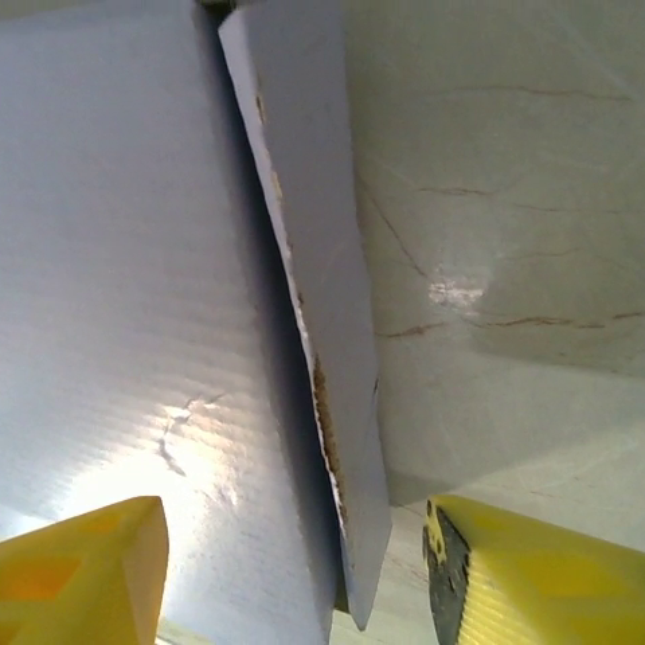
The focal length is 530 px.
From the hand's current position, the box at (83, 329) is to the left.
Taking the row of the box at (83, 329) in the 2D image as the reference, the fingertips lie below it.
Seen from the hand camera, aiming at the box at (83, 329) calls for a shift up.
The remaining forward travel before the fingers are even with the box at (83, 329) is 0.03 m.
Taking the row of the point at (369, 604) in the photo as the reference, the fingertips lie above it.
